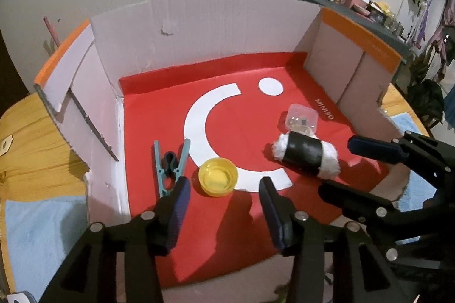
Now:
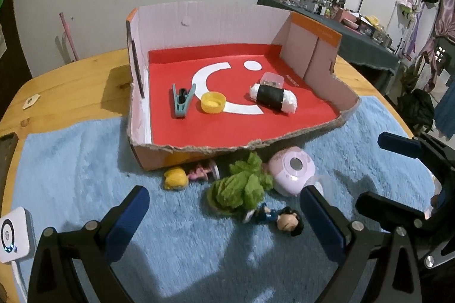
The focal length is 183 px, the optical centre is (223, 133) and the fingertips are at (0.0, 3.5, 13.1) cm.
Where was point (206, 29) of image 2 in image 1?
[202, 36]
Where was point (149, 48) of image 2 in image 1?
[119, 75]
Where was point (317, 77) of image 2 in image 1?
[359, 107]
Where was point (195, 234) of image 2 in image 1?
out of view
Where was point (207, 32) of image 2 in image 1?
[203, 41]
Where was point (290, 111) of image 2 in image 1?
[329, 178]
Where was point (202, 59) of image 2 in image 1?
[199, 81]
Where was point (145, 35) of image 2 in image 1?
[109, 56]
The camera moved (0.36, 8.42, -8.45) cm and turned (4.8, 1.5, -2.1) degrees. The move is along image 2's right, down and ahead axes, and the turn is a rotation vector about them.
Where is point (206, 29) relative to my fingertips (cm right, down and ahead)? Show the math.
Same point in image 1: (202, 36)
Lens distortion: too large to triangulate
Estimated depth ≈ 27.1 cm
Right of the camera ≈ -2.8 cm
Down from the camera ≈ -17.5 cm
Offset = (right, down, depth) - fingertips = (-2.8, -17.5, 27.1) - (0.0, 3.5, 13.1) = (-2.8, -21.0, 14.0) cm
Would the fingertips close on that exact spot? no
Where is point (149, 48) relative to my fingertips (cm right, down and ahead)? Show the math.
Same point in image 1: (119, 75)
Lens distortion: too large to triangulate
Estimated depth ≈ 25.9 cm
Right of the camera ≈ -12.1 cm
Down from the camera ≈ -14.0 cm
Offset = (right, down, depth) - fingertips = (-12.1, -14.0, 25.9) - (0.0, 3.5, 13.1) = (-12.1, -17.5, 12.8) cm
Would the fingertips close on that exact spot? no
